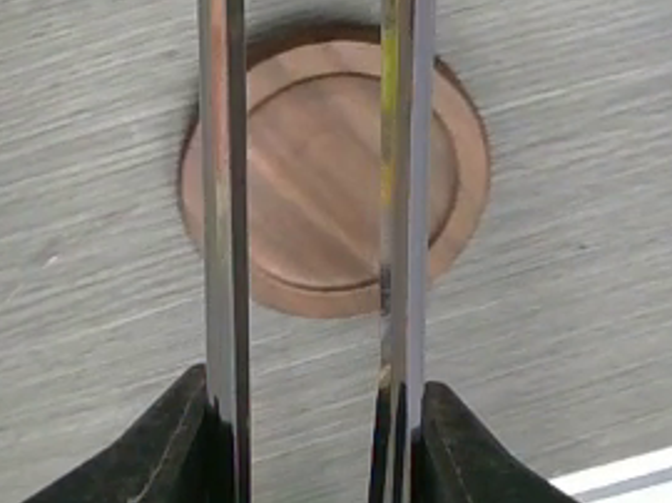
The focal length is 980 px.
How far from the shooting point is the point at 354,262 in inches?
11.57

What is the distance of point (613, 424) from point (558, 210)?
0.096 m

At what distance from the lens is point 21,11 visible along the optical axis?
259 mm

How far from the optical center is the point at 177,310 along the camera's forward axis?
311 millimetres

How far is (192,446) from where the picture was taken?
10.9 centimetres

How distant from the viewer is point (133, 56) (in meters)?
0.269

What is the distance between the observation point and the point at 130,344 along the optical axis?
315 mm

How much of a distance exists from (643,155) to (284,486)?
0.170 meters

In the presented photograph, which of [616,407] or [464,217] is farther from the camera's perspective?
[616,407]

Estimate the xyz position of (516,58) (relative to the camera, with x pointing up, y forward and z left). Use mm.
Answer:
(56, 284, -52)

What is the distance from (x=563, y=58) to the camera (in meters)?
0.286

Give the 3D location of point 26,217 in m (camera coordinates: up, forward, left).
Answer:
(0.010, 0.289, 0.092)

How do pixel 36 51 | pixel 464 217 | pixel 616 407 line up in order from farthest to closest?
pixel 616 407 > pixel 464 217 > pixel 36 51

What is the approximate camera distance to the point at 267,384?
33.0 cm

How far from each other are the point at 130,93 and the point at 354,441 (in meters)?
0.148

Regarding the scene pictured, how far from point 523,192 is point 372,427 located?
0.101 metres

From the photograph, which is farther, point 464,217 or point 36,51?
point 464,217

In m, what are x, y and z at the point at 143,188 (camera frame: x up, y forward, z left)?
(0.019, 0.289, 0.057)

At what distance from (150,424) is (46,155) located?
18.2 centimetres

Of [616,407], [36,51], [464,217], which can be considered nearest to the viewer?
[36,51]

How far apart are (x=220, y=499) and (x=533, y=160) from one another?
0.223 meters

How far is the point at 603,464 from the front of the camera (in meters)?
0.368
